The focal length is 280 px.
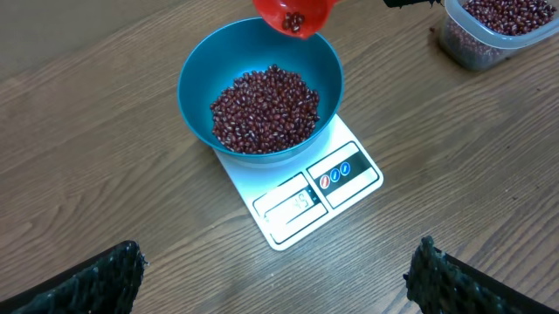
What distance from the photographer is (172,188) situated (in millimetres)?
355

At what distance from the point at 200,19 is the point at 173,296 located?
41.1 centimetres

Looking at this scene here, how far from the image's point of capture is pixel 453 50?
381mm

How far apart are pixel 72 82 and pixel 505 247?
617 mm

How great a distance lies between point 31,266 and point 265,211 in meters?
0.28

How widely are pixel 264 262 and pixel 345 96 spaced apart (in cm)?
23.9

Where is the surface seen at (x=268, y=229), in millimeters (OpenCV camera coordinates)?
(-13, 79, 312)

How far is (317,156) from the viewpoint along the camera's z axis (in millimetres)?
336

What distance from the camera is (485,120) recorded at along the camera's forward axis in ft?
1.19

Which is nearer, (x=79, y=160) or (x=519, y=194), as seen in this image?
(x=519, y=194)

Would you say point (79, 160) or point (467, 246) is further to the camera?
point (79, 160)

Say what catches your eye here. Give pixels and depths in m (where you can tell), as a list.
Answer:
- light blue bowl [199, 80]: 0.316 m
- white scale [349, 178]: 0.328 m
- clear plastic tub [502, 30]
- red scoop [294, 13]: 0.226 m

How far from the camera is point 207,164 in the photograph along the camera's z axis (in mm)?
365

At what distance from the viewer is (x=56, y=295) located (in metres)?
0.06

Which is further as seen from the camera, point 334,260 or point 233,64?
point 233,64

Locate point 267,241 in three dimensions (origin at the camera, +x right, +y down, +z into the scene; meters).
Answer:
(-0.014, 0.091, 0.309)

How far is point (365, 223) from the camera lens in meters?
0.32

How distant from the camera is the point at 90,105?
1.357 feet
